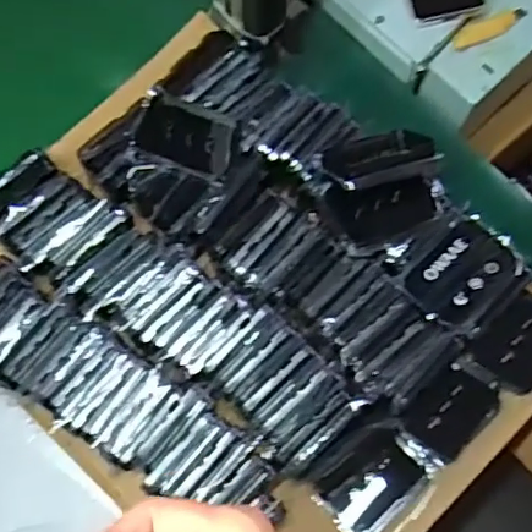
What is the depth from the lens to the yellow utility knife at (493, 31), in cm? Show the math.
Edges: (451, 40), (526, 14)
True size across the line of sight ≈ 7.9 cm
Size in pixels = sqrt((526 - 451)^2 + (40 - 14)^2) = 79 px
Focal length ≈ 700 px
Depth = focal length * true size / size in pixels = 700 * 7.9 / 79 = 70.0 cm
